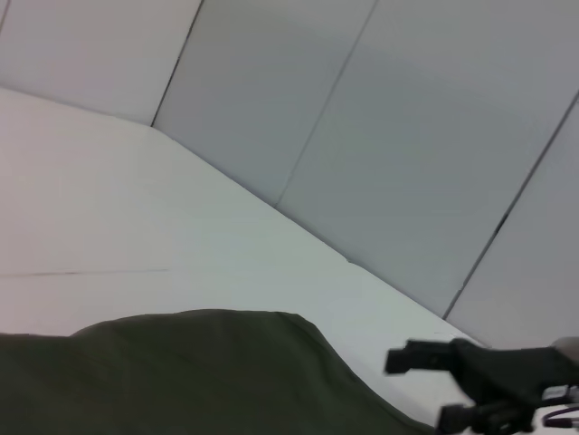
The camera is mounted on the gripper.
1. Which is nearer to us in this shot, the point at [449, 87] or the point at [437, 409]? Reply in plain English.
The point at [437, 409] sits closer.
2. For this image, is the camera closer to the point at [179, 49] or not, when compared with the point at [252, 271]? Write 1 for yes and 0 for no.
0
3. Tell me how far into the scene the point at [192, 292] sits, measured from the camera. Measure in millimetres. Reply in plain English.
572 mm or so.
4. Which is nearer in depth, the point at [134, 258] or the point at [317, 207]? Reply in plain English.
It looks like the point at [134, 258] is nearer.
